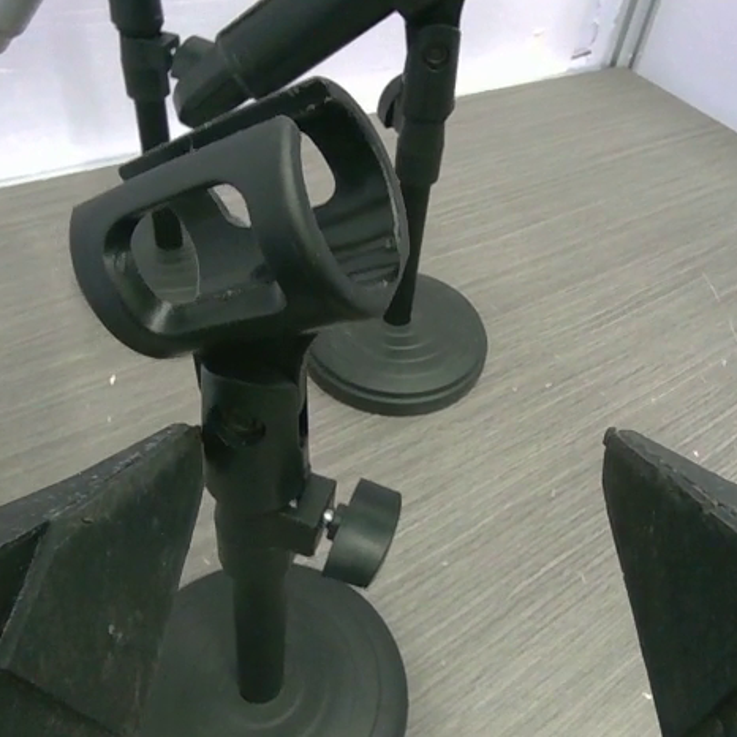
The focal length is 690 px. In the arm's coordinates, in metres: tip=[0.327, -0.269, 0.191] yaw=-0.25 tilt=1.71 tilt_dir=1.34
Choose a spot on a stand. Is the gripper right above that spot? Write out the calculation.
Stand: pixel (268, 693)
Going straight down, the gripper lands at: (392, 508)
Offset right in the image ≈ -0.033 m
Offset up in the image ≈ 0.000 m
Image right, in the arm's axes = (cos(yaw), sin(yaw)) = (cos(-0.25), sin(-0.25)) = (0.969, -0.247)
Image up, in the arm's axes = (-sin(yaw), cos(yaw)) = (0.247, 0.969)
Move = offset right × image right + offset up × image up = -0.033 × (0.969, -0.247) + 0.000 × (0.247, 0.969) = (-0.032, 0.008) m
Goal = tip + move = (0.327, -0.269) + (-0.032, 0.008) = (0.295, -0.261) m
Distance to move = √((-0.032)² + 0.008²) = 0.033 m
Lined up (within 0.02 m)? 0.033 ≥ 0.02, so no
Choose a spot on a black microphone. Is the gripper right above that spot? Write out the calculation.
Black microphone: pixel (318, 10)
Going straight down, the gripper lands at: (392, 508)
Offset right in the image ≈ -0.038 m
Offset up in the image ≈ 0.184 m
Image right, in the arm's axes = (cos(yaw), sin(yaw)) = (cos(-0.25), sin(-0.25)) = (0.969, -0.247)
Image up, in the arm's axes = (-sin(yaw), cos(yaw)) = (0.247, 0.969)
Move = offset right × image right + offset up × image up = -0.038 × (0.969, -0.247) + 0.184 × (0.247, 0.969) = (0.009, 0.188) m
Goal = tip + move = (0.327, -0.269) + (0.009, 0.188) = (0.336, -0.081) m
Distance to move = √(0.009² + 0.188²) = 0.188 m
Lined up (within 0.02 m)? 0.188 ≥ 0.02, so no
